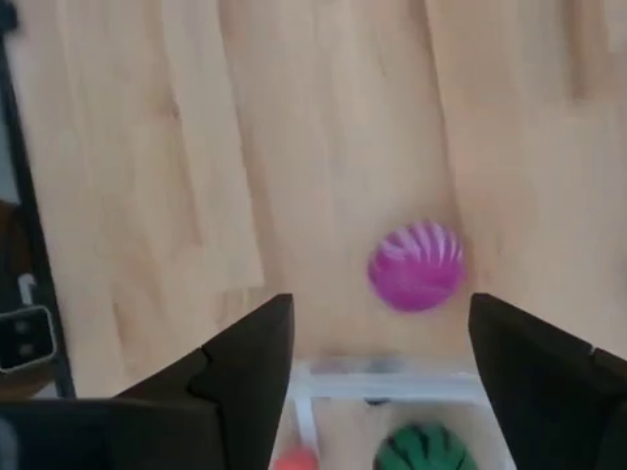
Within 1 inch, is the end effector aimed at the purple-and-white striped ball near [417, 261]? No.
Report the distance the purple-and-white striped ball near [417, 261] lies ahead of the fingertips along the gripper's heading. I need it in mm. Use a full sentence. The forward offset of the purple-and-white striped ball near [417, 261] from the gripper's fingertips along the gripper's axis is 109 millimetres.
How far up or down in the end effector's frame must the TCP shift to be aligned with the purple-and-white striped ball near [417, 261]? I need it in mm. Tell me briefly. It's 34 millimetres down in the gripper's frame.
